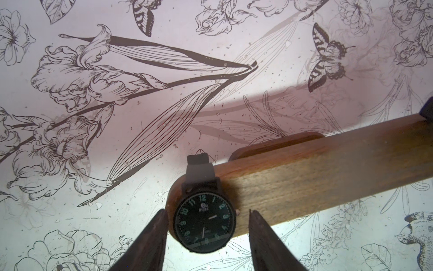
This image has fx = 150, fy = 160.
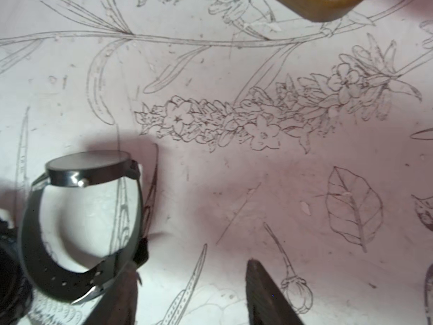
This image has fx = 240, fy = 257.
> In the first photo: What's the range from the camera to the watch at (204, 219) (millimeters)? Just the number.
91
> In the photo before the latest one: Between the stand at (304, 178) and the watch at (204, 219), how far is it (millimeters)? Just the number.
77
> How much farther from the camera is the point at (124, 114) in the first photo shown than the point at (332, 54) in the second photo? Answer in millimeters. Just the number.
40
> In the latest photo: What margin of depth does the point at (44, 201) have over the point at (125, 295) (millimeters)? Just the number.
56
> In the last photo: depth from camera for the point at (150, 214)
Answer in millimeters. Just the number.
143
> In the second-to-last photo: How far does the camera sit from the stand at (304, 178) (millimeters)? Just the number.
111
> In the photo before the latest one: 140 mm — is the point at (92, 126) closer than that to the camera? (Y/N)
N.
